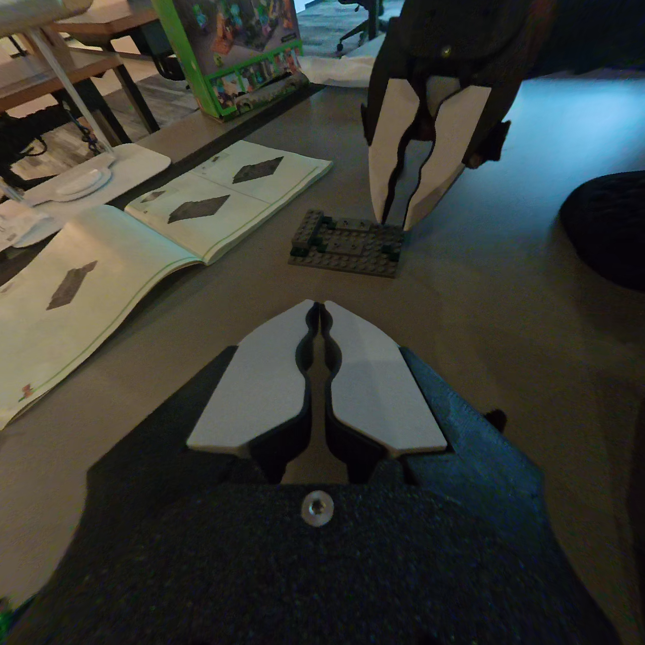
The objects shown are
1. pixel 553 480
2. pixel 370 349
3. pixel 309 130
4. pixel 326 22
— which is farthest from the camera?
pixel 326 22

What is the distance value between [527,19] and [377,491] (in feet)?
0.815

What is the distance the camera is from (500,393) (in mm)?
163

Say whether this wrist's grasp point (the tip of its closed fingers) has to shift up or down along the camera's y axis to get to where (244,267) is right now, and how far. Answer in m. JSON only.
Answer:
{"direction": "up", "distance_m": 0.043}

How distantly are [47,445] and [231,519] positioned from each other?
0.738 ft

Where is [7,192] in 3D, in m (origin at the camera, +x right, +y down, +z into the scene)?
(-0.410, -0.169, 0.352)

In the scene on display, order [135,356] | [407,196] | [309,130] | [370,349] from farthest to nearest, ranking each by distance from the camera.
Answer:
[309,130], [407,196], [135,356], [370,349]

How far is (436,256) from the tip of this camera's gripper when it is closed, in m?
0.140

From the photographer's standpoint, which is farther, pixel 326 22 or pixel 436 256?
pixel 326 22

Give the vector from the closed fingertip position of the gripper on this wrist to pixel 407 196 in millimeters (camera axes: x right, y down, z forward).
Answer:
(90, -122, 138)

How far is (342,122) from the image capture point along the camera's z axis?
39.8 cm

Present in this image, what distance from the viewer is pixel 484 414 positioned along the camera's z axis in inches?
6.21

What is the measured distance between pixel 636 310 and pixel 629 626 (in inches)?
6.74

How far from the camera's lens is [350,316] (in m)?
0.112

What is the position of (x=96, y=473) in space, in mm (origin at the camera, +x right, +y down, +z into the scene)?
(-135, 91, 162)

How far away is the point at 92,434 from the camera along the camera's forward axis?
18.5 cm

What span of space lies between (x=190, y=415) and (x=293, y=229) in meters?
0.240

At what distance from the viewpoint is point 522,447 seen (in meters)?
0.147

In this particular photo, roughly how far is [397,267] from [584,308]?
0.130m

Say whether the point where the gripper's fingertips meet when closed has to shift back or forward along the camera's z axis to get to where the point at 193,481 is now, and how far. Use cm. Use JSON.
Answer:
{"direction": "back", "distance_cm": 8.7}

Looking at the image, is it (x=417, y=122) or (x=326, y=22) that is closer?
(x=417, y=122)

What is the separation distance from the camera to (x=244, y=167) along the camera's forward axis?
1.177 ft

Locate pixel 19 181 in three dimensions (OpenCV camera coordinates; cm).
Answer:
(-179.5, -83.4, 160.2)

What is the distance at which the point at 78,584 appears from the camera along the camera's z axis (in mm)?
43

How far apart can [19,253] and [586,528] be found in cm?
55.0

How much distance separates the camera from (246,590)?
40 millimetres
